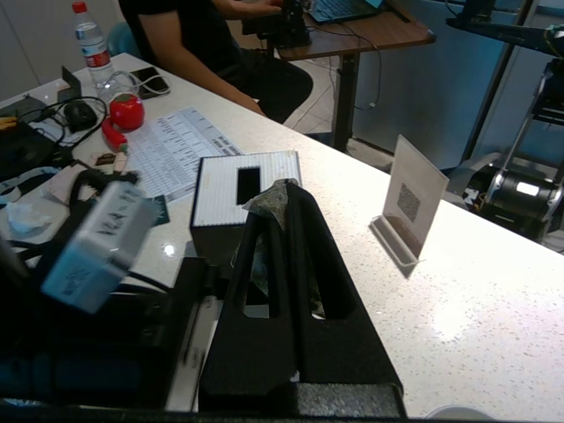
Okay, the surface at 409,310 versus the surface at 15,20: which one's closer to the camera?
the surface at 409,310
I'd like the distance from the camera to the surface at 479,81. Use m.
The surface at 479,81 sits about 1.63 metres away.
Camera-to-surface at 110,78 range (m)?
Its depth is about 0.98 metres.
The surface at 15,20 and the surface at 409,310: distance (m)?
I'd say 2.10 metres.
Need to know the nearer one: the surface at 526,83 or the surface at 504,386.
The surface at 504,386.
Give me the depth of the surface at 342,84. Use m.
Estimated at 1.56 metres.
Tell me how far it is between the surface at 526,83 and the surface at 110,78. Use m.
Just about 1.54 metres.
